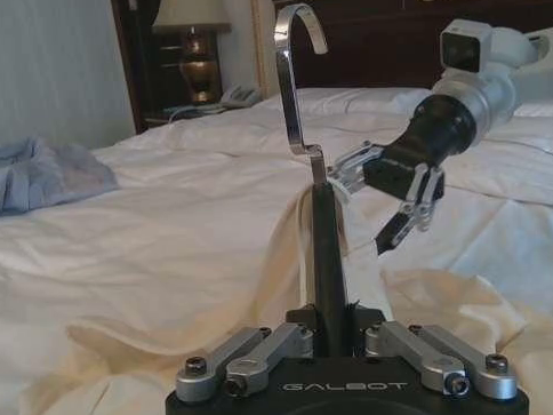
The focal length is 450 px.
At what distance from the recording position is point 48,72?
331.9 cm

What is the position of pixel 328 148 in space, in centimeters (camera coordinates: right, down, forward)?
(12.8, -14.5, 110.0)

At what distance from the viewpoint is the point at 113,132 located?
3.720 meters

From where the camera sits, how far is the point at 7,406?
0.403m

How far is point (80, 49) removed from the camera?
3.443m

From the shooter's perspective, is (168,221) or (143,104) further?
(143,104)

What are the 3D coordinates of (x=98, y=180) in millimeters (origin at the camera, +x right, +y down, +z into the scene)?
(-410, -63, 1072)

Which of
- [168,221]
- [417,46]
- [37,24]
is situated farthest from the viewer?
[37,24]

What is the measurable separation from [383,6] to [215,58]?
1167mm

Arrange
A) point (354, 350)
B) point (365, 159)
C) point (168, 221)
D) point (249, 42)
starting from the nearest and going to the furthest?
point (354, 350) < point (365, 159) < point (168, 221) < point (249, 42)

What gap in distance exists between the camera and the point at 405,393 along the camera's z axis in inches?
4.77

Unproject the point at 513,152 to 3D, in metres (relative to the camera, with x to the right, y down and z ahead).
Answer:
(0.468, -0.109, 0.860)

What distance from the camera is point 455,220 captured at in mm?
694

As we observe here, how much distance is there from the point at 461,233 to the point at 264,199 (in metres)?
0.369

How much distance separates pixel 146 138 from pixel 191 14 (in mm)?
1051

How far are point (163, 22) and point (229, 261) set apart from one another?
86.24 inches

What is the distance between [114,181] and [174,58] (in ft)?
9.246

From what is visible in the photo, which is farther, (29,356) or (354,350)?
(29,356)

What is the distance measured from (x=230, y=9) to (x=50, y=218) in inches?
84.53

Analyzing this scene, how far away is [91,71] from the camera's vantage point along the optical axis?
3525 mm

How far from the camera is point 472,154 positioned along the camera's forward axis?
2.868 ft

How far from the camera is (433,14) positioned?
180.0 cm

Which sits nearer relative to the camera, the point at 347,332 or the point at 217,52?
the point at 347,332
